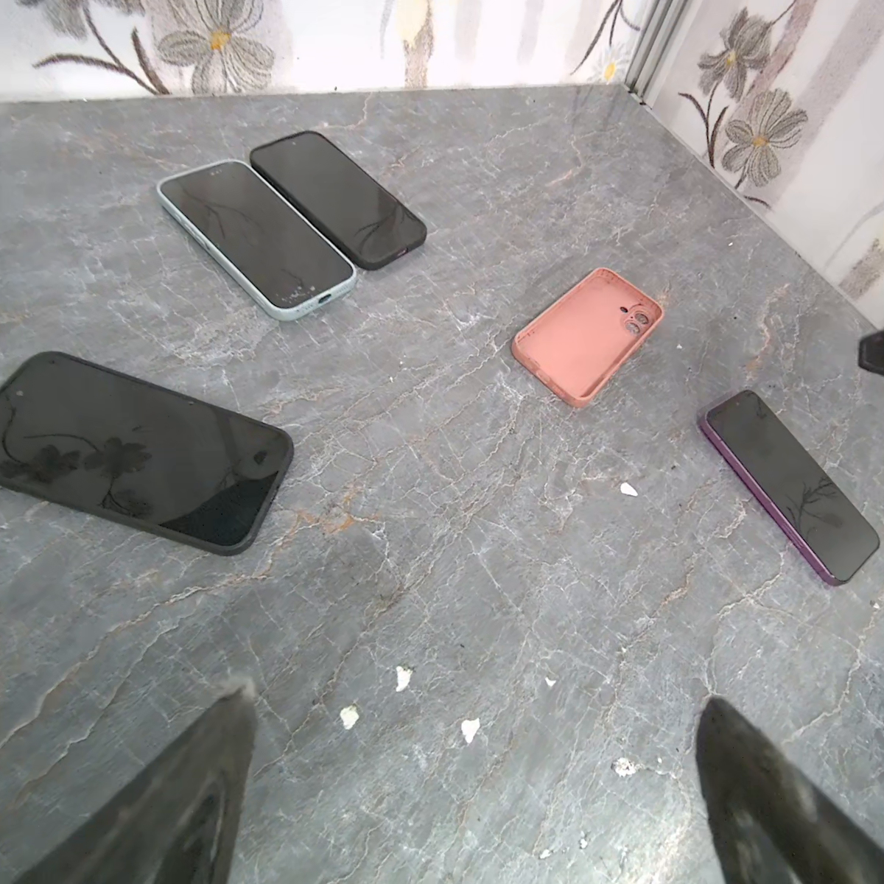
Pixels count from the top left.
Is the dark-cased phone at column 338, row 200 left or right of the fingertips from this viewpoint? Left
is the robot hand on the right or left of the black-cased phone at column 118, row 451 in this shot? Right
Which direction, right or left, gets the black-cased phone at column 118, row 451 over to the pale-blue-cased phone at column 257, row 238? Right
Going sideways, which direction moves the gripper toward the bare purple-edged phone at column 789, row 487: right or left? Right
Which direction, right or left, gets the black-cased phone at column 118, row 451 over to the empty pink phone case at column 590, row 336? Right
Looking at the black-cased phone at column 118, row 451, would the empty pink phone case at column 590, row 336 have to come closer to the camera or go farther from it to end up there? Closer
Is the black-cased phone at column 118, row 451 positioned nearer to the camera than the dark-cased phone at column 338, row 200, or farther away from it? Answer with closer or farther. Closer
